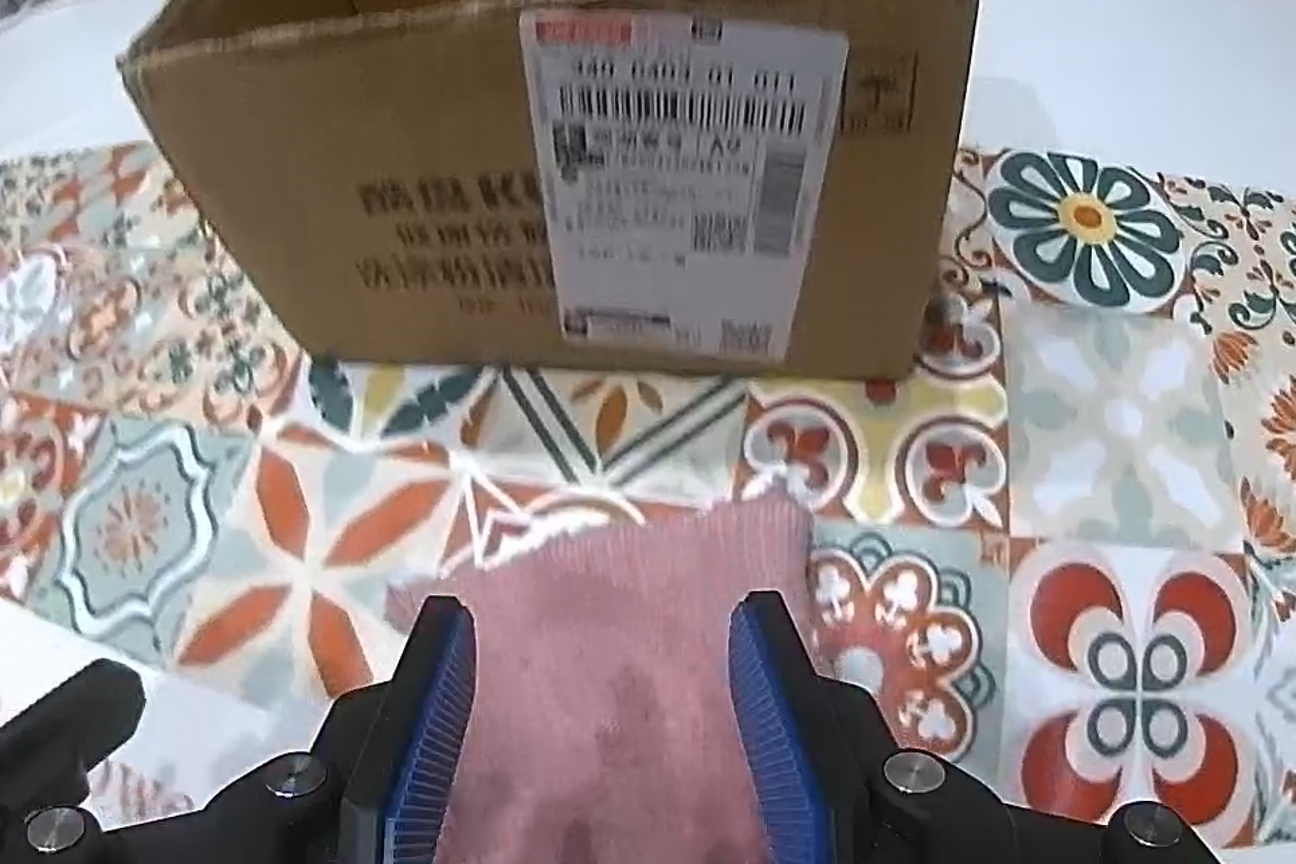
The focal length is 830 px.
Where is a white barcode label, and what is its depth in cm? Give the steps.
Position in the image: (680, 137)
Edge pixels: (540, 167), (817, 197)
Span in the image = sqrt((817 - 540)^2 + (197 - 167)^2) = 279 px
Actual span: about 7.2 cm
Distance = focal length * actual span / span in the image = 830 * 7.2 / 279 = 21.4 cm
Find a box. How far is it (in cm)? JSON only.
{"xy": [583, 89], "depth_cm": 18.7}
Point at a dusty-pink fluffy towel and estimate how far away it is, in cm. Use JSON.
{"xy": [598, 835], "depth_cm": 18.7}
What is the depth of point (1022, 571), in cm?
22.9
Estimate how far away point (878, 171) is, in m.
0.194
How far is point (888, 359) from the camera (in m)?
0.262
